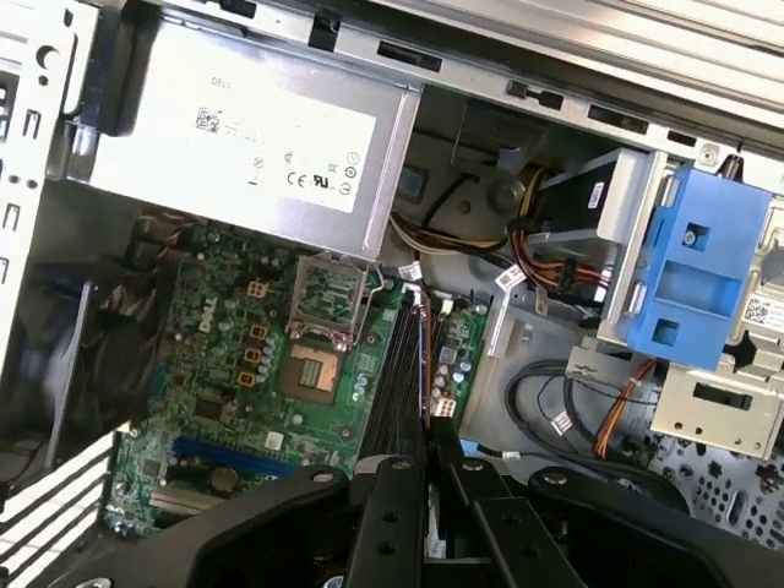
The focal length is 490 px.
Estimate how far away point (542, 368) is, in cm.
37.4
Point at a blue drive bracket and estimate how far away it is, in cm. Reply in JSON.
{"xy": [701, 239], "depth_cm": 21.2}
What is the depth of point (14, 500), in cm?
25.6
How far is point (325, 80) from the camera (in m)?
0.208
